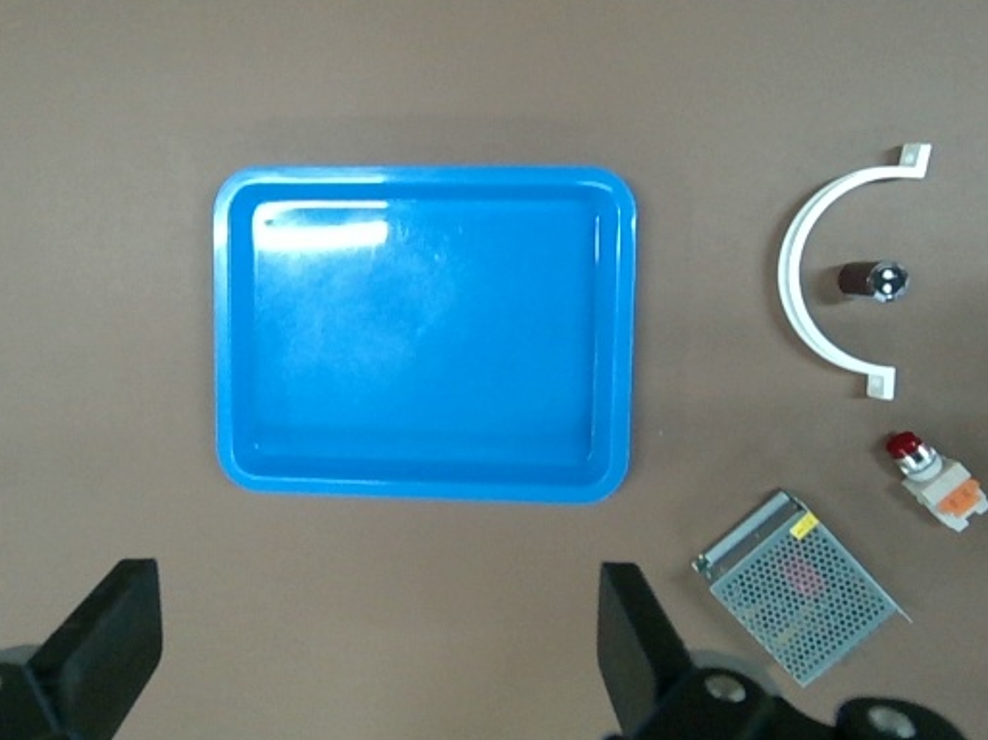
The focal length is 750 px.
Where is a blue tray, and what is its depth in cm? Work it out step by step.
Position in the image: (426, 322)
Endpoints: (216, 335), (630, 335)
Span in the image = 630 - 216 = 414 px
Real span ~ 33.0 cm
Depth = focal length * real span / span in the image = 750 * 33.0 / 414 = 59.8 cm
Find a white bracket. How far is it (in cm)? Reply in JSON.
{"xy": [913, 158], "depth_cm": 56.2}
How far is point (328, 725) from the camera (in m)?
0.654
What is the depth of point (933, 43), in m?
0.574
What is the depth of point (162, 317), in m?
0.635
